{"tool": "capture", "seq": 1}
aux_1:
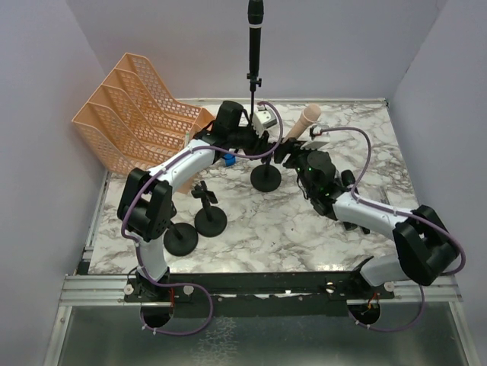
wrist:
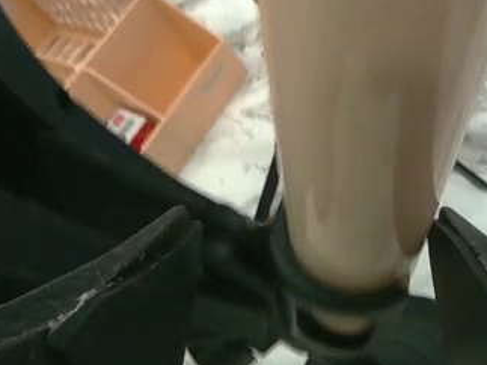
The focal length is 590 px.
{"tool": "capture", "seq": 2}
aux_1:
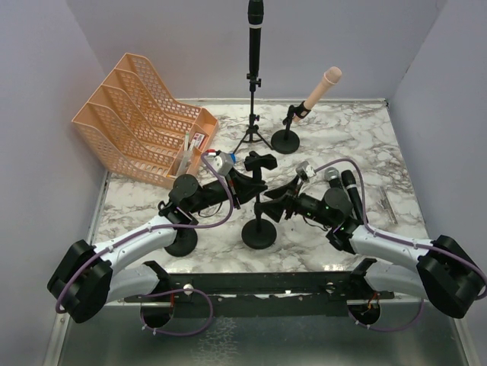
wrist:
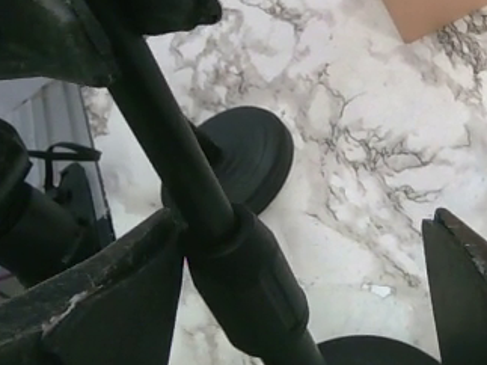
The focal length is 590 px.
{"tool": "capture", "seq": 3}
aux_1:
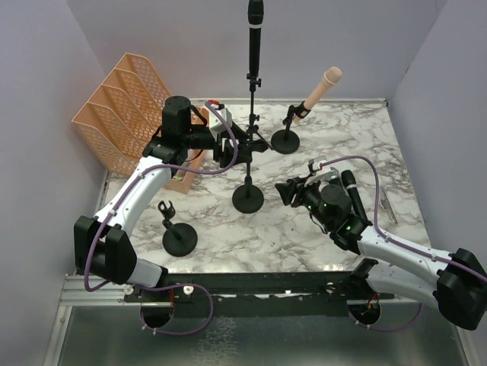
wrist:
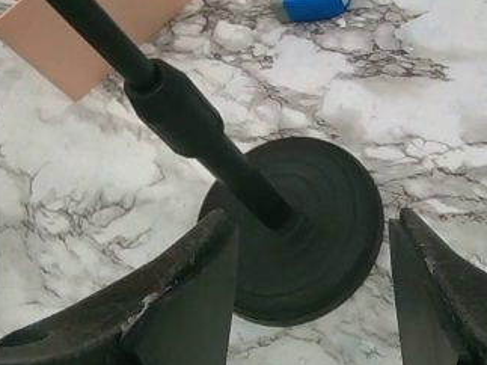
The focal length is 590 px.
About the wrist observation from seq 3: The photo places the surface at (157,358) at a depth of 8.8 cm.
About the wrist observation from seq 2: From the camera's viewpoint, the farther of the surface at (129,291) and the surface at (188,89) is the surface at (188,89).
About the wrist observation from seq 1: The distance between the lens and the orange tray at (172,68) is 52.9 cm.
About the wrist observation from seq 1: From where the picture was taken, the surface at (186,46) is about 53.2 cm away.
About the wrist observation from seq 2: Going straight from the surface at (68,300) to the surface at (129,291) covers 1.1 cm.
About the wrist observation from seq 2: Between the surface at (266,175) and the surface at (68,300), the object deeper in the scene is the surface at (266,175).
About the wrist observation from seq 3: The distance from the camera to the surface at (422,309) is 9.0 cm.
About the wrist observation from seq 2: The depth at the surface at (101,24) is 10.7 cm.
